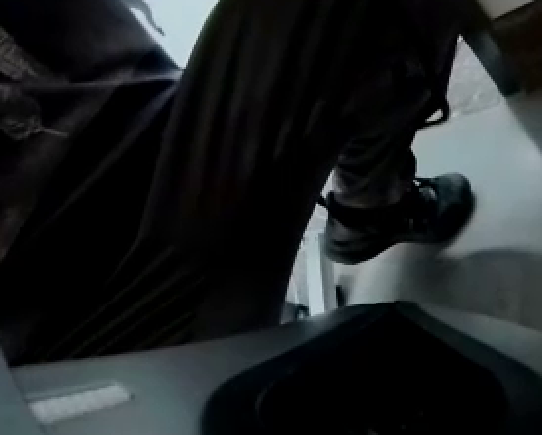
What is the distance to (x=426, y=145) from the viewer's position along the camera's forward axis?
0.537 meters

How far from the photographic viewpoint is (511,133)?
359 millimetres

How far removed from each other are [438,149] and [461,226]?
7.46 inches

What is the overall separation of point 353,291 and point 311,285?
0.263ft

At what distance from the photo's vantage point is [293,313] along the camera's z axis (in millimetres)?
575

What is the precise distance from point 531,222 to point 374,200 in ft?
0.720

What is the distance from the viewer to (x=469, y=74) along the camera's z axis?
19.46 inches

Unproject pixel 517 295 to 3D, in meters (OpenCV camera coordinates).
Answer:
(0.284, 0.113, 0.281)

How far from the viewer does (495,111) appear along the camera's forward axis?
0.400m

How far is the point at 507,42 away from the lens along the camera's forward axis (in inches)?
11.71

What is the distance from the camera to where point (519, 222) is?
12.08 inches

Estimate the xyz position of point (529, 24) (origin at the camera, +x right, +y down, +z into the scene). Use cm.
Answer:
(34.5, -27.2, 25.2)

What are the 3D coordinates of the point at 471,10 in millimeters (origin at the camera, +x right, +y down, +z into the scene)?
(273, -305, 298)

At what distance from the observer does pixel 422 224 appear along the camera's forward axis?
0.408 metres

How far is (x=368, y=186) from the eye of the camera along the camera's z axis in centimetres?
37.2
